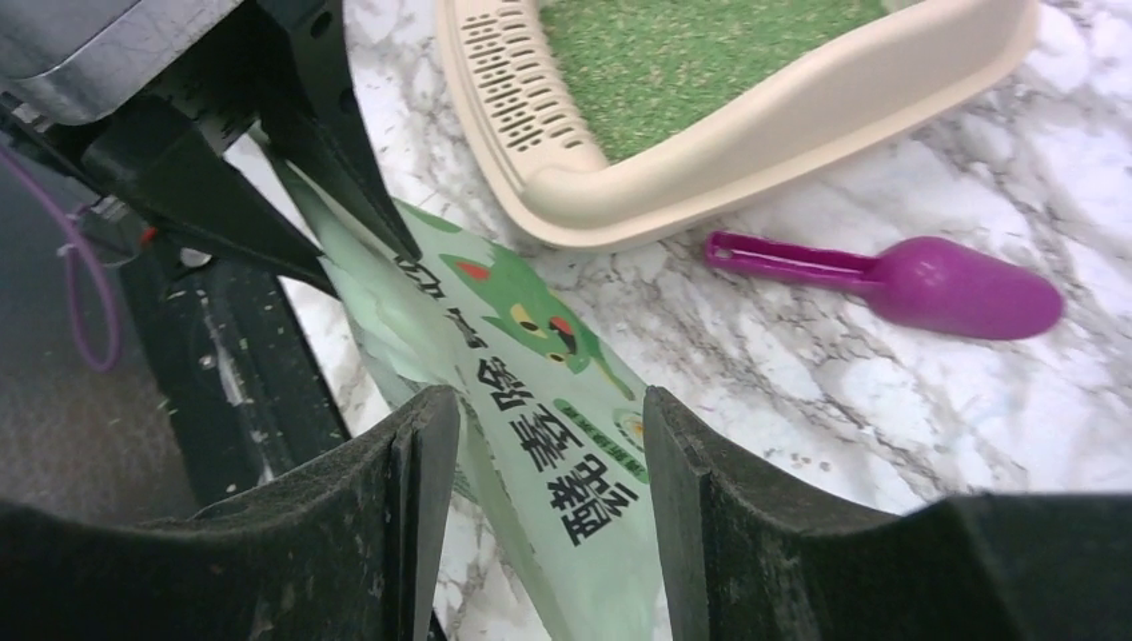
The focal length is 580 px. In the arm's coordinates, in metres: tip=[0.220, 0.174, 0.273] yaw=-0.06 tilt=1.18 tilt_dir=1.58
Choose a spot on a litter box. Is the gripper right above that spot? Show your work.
Litter box: pixel (893, 72)
Going straight down, the gripper lands at: (599, 442)
Error right in the image ≈ 0.163 m
Error up in the image ≈ 0.196 m
Image right, in the arm's axes = (cos(yaw), sin(yaw)) = (cos(-0.06), sin(-0.06)) = (0.998, -0.060)
Image up, in the arm's axes = (-sin(yaw), cos(yaw)) = (0.060, 0.998)
Move = error right * image right + error up * image up = 0.163 * (0.998, -0.060) + 0.196 * (0.060, 0.998) = (0.174, 0.186) m
Target = tip + move = (0.220, 0.174) + (0.174, 0.186) = (0.394, 0.360) m
Distance to move = sqrt(0.174^2 + 0.186^2) = 0.255 m
Lined up (within 0.02 m)? 0.255 >= 0.02, so no
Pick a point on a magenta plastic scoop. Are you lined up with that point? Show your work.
Magenta plastic scoop: pixel (933, 286)
Going straight down, the gripper lands at: (599, 442)
Error right in the image ≈ 0.199 m
Error up in the image ≈ 0.102 m
Image right, in the arm's axes = (cos(yaw), sin(yaw)) = (cos(-0.06), sin(-0.06)) = (0.998, -0.060)
Image up, in the arm's axes = (-sin(yaw), cos(yaw)) = (0.060, 0.998)
Move = error right * image right + error up * image up = 0.199 * (0.998, -0.060) + 0.102 * (0.060, 0.998) = (0.205, 0.090) m
Target = tip + move = (0.220, 0.174) + (0.205, 0.090) = (0.425, 0.264) m
Distance to move = sqrt(0.205^2 + 0.090^2) = 0.224 m
Lined up (within 0.02 m)? 0.224 >= 0.02, so no
